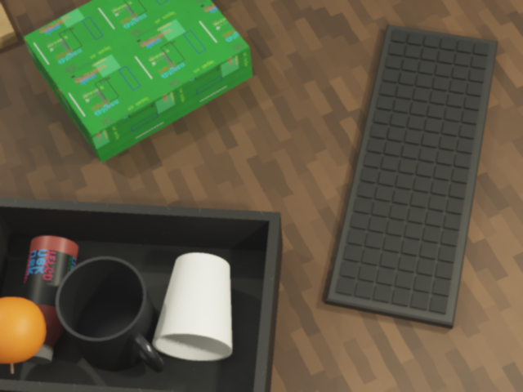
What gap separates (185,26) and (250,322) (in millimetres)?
350

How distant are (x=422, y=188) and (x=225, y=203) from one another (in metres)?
0.212

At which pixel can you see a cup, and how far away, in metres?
[196,310], 0.959 metres

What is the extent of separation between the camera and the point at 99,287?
40.46 inches

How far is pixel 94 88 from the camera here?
1.110 metres

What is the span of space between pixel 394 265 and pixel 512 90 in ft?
0.883

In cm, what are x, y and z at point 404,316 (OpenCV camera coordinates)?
(14.4, 12.1, 101.5)

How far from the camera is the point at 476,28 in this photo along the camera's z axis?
119.4cm

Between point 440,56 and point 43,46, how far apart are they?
45.1 centimetres

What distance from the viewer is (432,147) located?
110.2cm

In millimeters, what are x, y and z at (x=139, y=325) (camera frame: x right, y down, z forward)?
(-115, 122, 954)

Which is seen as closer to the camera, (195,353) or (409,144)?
(195,353)

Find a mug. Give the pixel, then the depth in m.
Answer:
(108,310), 1.039 m

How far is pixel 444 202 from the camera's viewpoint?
3.500 feet

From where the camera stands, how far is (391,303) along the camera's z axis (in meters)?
1.019

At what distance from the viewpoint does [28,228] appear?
1067 mm

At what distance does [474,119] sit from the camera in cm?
111.4

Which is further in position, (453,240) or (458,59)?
(458,59)
